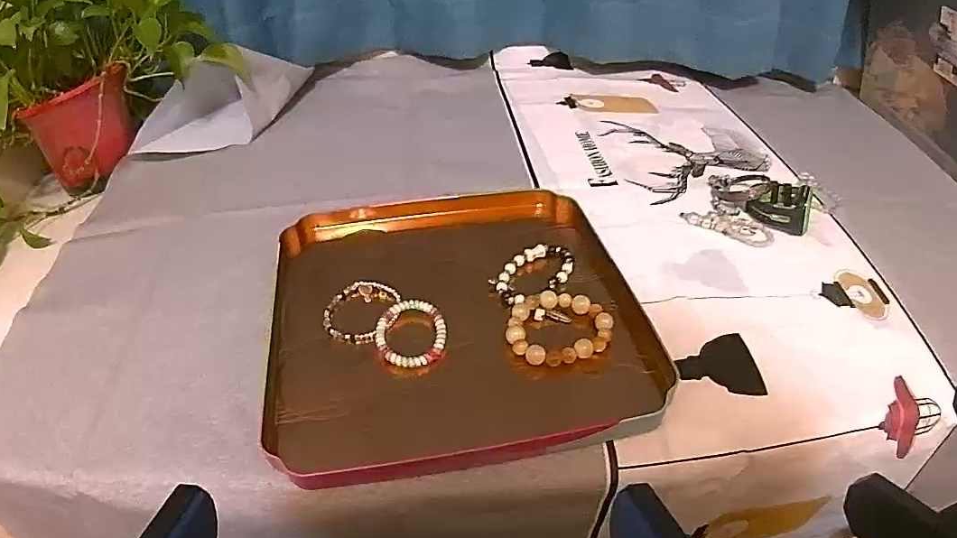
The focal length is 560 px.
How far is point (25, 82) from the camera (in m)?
0.49
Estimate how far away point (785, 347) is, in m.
0.34
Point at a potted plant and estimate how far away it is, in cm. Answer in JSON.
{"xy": [72, 55], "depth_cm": 51.0}
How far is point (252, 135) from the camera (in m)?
0.64
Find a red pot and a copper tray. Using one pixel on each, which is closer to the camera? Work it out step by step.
Red pot: pixel (82, 129), depth ≈ 54.7 cm
Copper tray: pixel (343, 418), depth ≈ 33.9 cm
Depths: 33.9 < 54.7
Closer: copper tray
